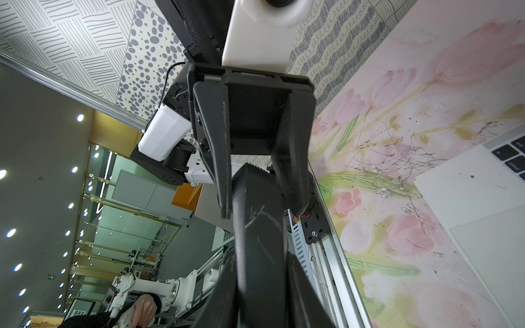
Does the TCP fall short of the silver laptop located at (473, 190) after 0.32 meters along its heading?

Nope

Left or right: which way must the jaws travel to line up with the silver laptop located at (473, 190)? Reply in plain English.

To line up with the silver laptop located at (473, 190), the gripper must shift right.

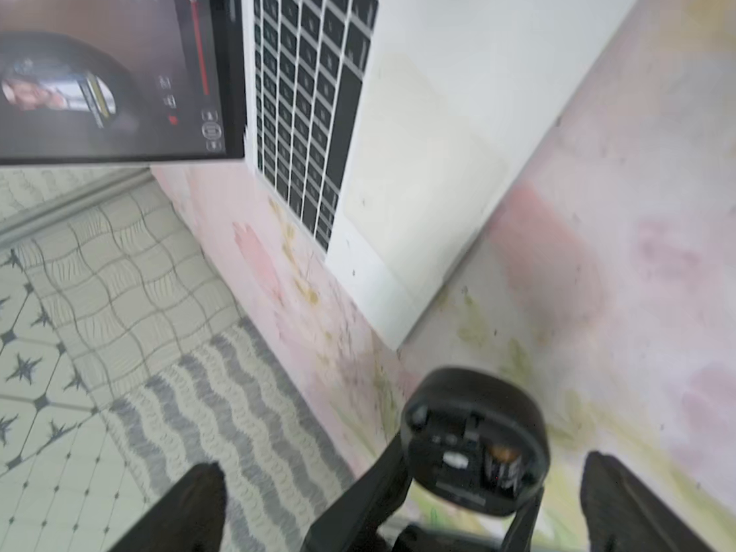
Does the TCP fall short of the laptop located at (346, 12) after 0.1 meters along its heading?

Yep

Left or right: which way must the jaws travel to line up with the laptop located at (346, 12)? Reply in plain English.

To line up with the laptop located at (346, 12), the gripper must shift left.

